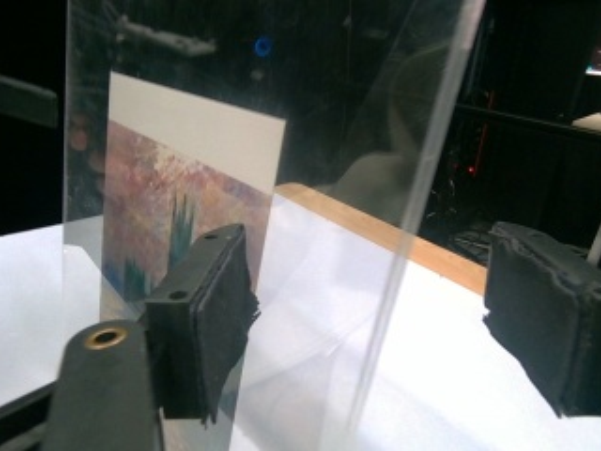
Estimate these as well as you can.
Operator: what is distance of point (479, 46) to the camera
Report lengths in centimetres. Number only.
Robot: 169
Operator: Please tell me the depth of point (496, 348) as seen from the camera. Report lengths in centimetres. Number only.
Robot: 38
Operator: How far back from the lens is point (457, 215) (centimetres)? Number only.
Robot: 198
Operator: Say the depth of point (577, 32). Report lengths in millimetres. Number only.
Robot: 1374
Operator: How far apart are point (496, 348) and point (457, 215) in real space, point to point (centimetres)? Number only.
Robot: 172
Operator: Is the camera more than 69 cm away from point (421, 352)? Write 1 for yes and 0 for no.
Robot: 0
